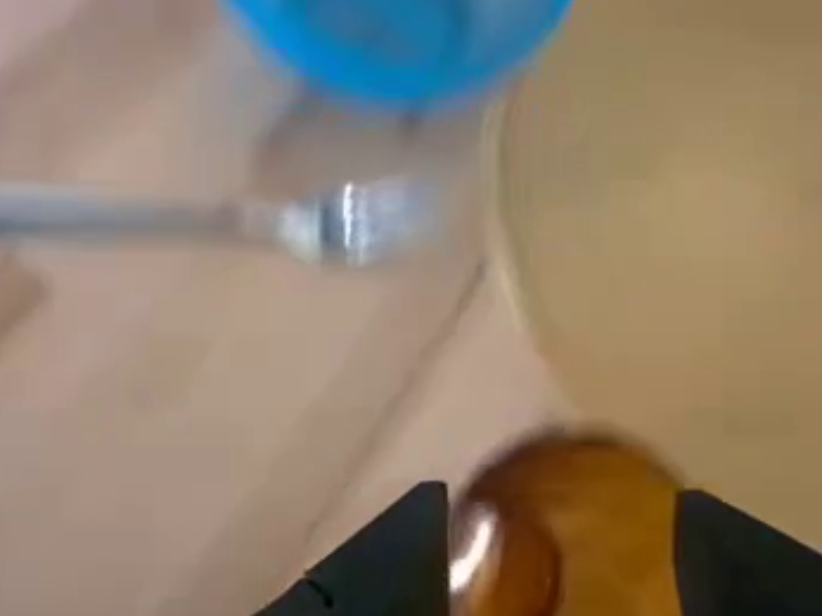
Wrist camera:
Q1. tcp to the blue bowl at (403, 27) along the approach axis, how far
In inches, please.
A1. 11.7

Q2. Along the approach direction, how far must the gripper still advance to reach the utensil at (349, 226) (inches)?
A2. 9.5

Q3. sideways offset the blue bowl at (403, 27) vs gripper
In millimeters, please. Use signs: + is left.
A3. +57

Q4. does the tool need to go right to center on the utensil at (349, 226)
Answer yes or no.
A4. No

